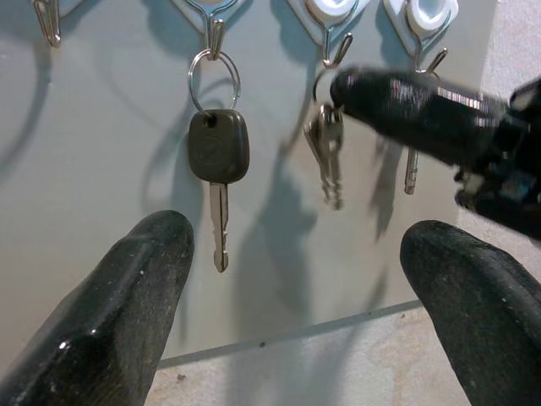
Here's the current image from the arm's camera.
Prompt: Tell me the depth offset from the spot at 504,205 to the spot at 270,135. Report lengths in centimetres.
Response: 4.4 centimetres.

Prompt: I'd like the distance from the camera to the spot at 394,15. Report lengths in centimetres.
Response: 18.3 centimetres.

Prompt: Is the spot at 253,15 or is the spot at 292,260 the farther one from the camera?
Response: The spot at 292,260.

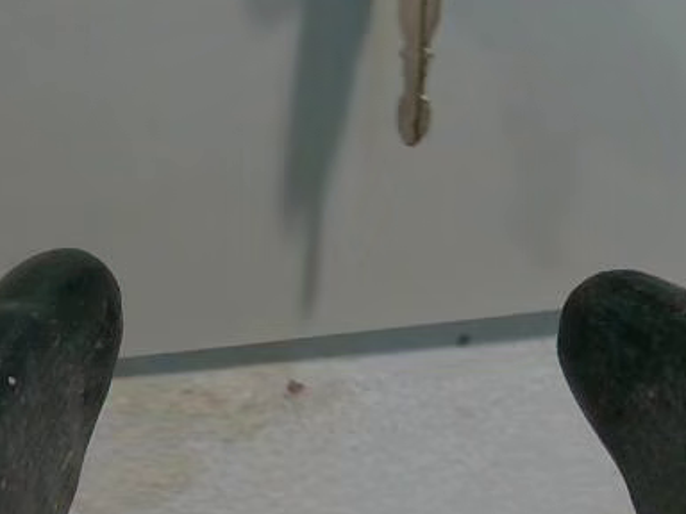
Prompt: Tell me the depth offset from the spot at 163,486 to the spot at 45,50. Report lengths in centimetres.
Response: -6.5 centimetres.

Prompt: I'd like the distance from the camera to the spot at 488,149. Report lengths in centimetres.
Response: 19.0 centimetres.

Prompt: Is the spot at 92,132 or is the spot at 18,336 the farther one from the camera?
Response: The spot at 92,132.

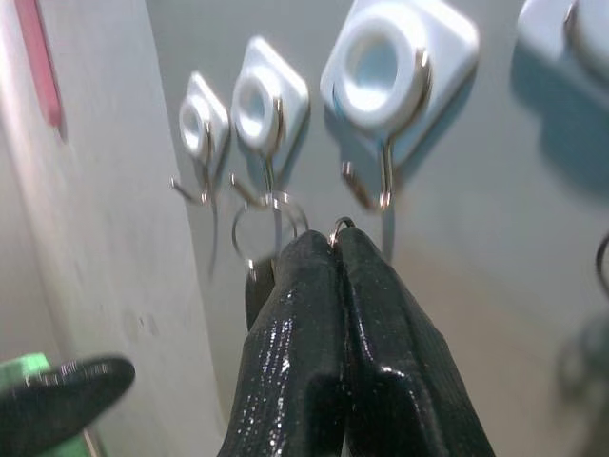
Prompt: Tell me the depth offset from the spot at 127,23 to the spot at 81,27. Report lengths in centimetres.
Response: 8.7 centimetres.

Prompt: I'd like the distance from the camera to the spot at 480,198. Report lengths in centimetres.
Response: 9.5 centimetres.

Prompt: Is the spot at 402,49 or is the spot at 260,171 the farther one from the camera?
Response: The spot at 260,171.

